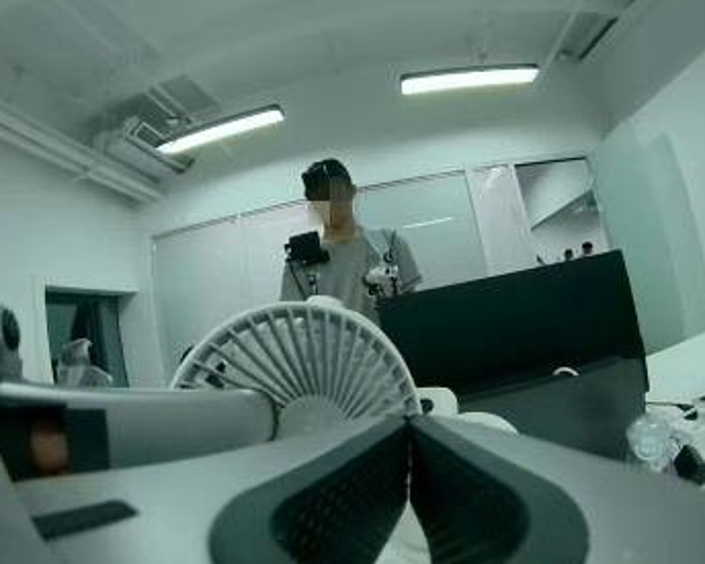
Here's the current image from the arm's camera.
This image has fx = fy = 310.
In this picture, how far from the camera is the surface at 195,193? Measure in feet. Seen from the camera, the surface at 195,193 lies at a depth of 10.8 feet.
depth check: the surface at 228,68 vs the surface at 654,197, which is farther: Given the surface at 228,68 and the surface at 654,197, the farther one from the lens is the surface at 228,68.
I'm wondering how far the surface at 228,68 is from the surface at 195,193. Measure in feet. The estimated distance from the surface at 228,68 to the surface at 195,193 is 4.4 feet.
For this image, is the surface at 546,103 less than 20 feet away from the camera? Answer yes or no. Yes
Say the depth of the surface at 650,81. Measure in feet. The estimated depth of the surface at 650,81 from the camera is 5.5 feet.
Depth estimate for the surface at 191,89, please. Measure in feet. Along the camera's viewing axis, the surface at 191,89 is 9.3 feet out.
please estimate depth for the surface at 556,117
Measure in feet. The photo places the surface at 556,117 at a depth of 8.4 feet.
